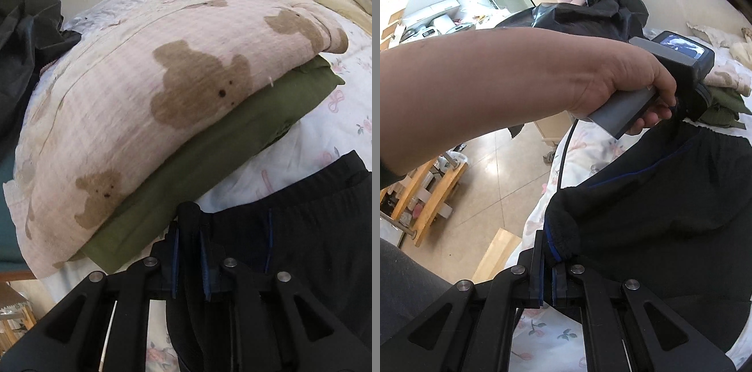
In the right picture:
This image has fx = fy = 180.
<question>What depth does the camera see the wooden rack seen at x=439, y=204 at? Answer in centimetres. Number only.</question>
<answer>98</answer>
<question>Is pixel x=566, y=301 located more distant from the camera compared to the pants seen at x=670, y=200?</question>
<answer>no</answer>
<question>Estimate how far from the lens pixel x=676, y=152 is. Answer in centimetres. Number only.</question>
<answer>21</answer>
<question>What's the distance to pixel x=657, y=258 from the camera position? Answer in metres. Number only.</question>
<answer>0.16</answer>
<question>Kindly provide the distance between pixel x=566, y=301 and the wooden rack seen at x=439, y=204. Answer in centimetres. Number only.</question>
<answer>126</answer>
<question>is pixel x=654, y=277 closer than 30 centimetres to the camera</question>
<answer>yes</answer>
